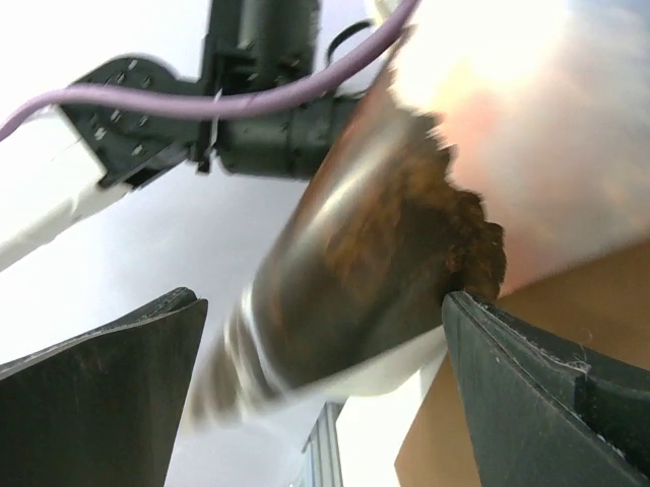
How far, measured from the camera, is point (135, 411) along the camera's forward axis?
9.9cm

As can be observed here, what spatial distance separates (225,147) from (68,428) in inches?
8.72

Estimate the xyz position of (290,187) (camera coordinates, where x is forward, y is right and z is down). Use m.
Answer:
(0.495, -0.038, -0.063)

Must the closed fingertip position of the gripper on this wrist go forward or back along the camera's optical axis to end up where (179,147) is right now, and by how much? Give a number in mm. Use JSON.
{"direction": "forward", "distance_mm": 115}

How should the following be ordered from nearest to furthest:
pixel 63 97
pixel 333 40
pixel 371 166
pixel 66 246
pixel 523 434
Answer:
pixel 523 434 < pixel 371 166 < pixel 63 97 < pixel 333 40 < pixel 66 246

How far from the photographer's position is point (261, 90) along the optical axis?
280 mm

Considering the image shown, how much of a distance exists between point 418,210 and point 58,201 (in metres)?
0.22

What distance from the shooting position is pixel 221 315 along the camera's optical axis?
1.781 ft

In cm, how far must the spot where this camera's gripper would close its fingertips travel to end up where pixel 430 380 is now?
24.4

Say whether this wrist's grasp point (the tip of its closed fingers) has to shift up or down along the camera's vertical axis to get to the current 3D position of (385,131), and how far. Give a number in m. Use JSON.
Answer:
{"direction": "up", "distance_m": 0.051}

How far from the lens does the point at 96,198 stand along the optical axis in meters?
0.27

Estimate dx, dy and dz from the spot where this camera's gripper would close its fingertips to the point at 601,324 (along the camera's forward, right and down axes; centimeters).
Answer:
(6.5, 13.8, 2.2)

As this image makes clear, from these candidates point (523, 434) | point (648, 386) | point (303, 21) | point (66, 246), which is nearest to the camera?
point (648, 386)

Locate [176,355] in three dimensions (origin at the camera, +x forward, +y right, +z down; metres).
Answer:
(0.125, -0.042, 0.032)

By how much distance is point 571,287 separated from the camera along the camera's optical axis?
24.2 centimetres

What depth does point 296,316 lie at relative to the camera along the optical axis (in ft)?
0.49

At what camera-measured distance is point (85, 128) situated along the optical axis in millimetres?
250

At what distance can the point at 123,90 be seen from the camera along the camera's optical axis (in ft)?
0.79

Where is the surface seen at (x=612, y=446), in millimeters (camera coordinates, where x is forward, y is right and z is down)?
(61, 41, 29)

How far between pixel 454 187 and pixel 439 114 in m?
0.02

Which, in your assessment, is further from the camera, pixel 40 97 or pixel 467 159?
pixel 40 97

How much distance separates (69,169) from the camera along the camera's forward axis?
0.25 m

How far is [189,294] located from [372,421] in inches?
13.98

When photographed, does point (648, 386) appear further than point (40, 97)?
No

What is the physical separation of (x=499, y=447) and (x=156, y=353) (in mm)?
86

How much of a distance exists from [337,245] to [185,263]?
0.42 m

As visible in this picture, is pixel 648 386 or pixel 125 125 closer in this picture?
pixel 648 386
